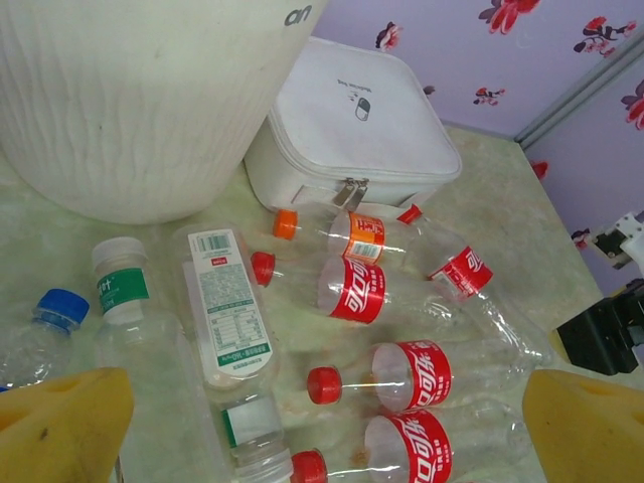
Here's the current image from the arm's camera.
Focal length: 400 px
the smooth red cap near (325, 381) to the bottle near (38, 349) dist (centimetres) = 21.8
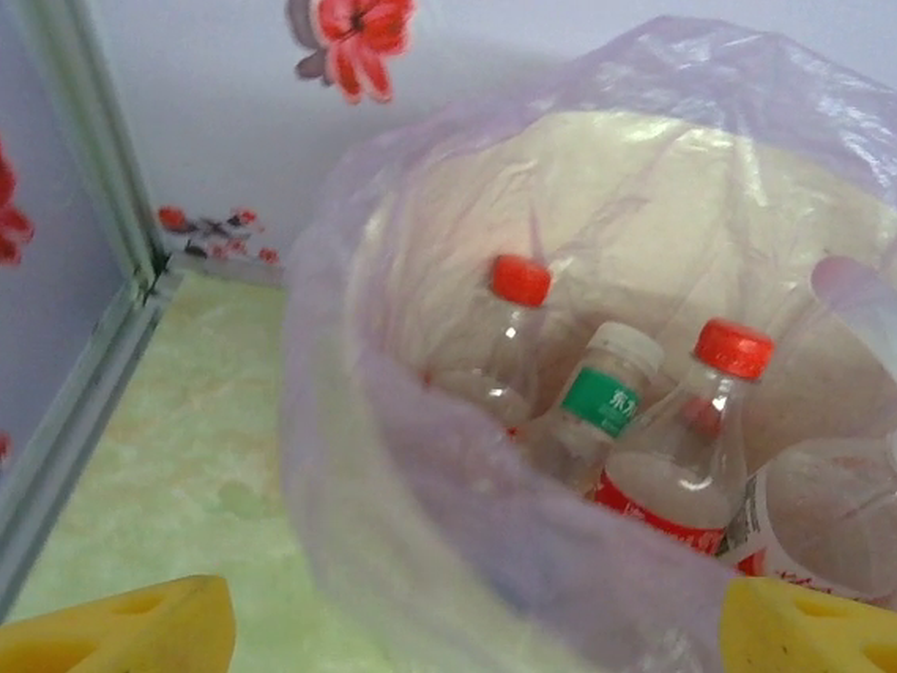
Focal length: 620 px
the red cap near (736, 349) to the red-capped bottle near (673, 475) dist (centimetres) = 6.3
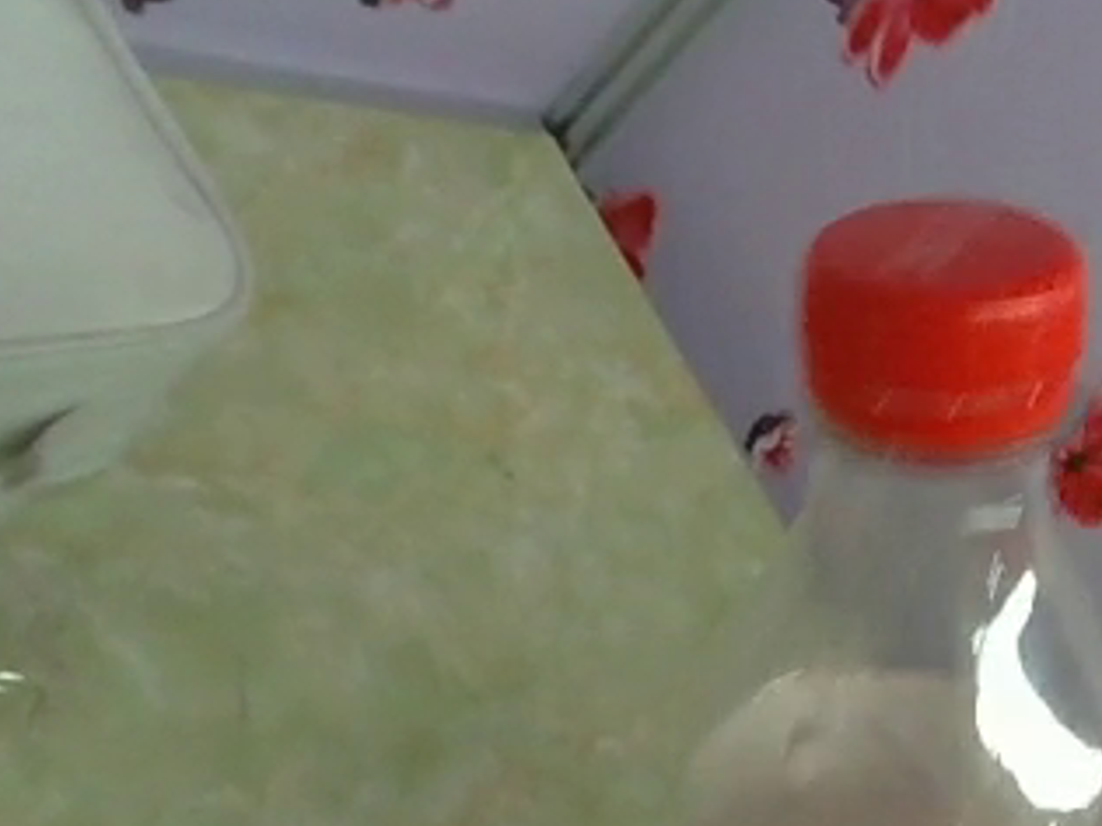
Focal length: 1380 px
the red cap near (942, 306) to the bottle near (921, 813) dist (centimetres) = 6.2
